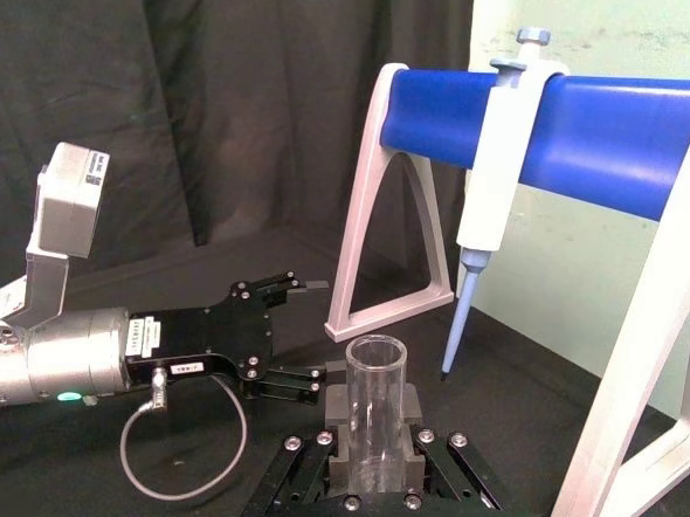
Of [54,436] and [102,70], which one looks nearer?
[54,436]

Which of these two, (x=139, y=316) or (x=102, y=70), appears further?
(x=102, y=70)

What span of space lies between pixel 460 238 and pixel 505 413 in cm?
19.2

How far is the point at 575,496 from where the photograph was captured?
28.1cm

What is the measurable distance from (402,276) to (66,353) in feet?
1.444

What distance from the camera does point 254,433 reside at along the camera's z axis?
39.0cm

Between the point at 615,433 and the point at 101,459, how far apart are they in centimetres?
37.1

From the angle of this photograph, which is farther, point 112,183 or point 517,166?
point 112,183

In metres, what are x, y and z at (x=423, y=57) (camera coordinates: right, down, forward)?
(0.129, -0.329, 0.750)

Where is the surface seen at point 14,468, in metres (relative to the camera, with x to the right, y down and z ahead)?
(-0.264, 0.168, 0.363)

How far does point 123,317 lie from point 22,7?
0.453 metres

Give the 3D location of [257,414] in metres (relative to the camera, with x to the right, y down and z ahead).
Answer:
(-0.078, 0.139, 0.410)

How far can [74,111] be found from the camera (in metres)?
0.587

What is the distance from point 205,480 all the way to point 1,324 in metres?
0.184

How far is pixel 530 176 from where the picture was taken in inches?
11.83

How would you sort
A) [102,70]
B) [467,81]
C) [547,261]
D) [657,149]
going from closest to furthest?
1. [657,149]
2. [467,81]
3. [102,70]
4. [547,261]

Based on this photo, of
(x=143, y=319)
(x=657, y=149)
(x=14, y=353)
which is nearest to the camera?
(x=657, y=149)

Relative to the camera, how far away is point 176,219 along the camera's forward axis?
72.9 cm

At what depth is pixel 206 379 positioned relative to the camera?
1.480ft

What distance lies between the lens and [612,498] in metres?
0.320

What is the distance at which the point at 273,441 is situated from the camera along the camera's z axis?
382 mm

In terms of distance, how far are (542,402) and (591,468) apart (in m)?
0.156

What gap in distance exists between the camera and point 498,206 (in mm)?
299
